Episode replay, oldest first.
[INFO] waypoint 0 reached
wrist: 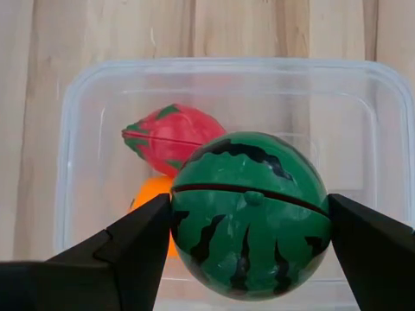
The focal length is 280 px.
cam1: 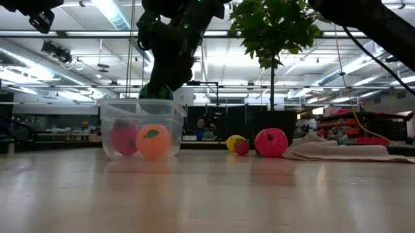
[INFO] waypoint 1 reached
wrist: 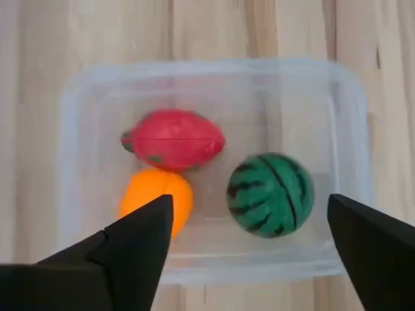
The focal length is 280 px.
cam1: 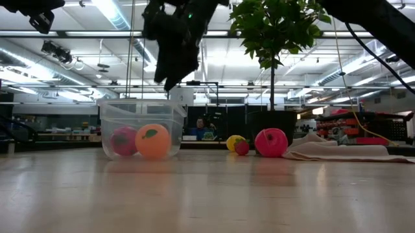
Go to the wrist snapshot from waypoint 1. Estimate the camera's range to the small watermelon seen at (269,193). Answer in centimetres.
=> 17.6 cm.
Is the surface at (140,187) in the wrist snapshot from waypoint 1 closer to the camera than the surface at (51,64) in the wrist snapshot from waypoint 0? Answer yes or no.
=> Yes.
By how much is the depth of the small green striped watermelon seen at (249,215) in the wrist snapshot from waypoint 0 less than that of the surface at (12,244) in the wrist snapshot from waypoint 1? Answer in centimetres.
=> 16.6 cm.
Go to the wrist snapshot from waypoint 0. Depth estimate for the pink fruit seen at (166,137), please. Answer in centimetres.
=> 16.9 cm.
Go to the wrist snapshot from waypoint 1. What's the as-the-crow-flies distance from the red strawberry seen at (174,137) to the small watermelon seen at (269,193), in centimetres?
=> 7.4 cm.
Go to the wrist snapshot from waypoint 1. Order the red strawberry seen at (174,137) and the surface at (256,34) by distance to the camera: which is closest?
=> The red strawberry seen at (174,137).
